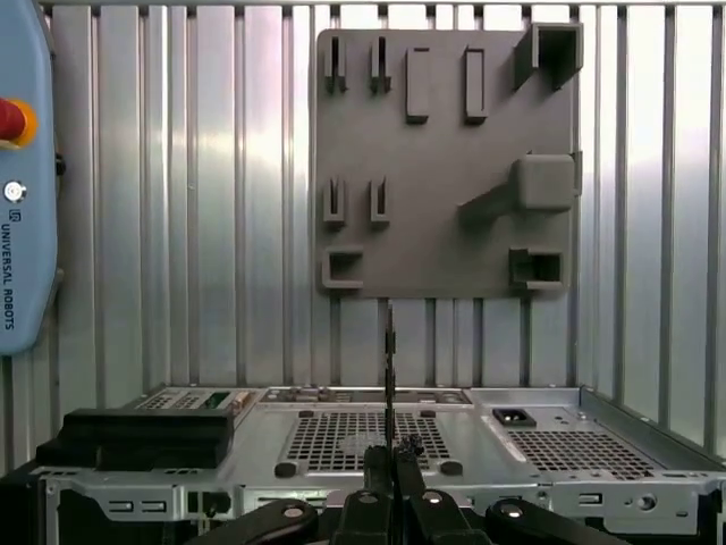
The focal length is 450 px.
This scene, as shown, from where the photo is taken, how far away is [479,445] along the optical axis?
0.821 feet

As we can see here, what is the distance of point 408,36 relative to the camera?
1.184 ft

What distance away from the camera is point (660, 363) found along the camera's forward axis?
37.5cm

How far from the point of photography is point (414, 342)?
1.231 feet

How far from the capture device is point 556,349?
37.5cm

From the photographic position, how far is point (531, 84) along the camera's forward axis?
0.363 metres

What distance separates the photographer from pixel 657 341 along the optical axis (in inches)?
14.75

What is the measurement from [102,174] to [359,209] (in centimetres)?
21.5

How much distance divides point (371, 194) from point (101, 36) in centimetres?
25.9

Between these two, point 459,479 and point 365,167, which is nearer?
point 459,479

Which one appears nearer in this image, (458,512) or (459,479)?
(458,512)

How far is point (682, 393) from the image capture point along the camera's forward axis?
0.376 meters

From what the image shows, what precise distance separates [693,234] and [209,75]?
0.424 meters

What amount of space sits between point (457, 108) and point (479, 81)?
2.6cm

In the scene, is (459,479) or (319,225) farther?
(319,225)

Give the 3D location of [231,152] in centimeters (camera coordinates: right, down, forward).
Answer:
(-10.7, -10.4, 36.9)

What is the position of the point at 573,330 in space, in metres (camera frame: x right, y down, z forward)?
(0.177, 0.044, 0.375)
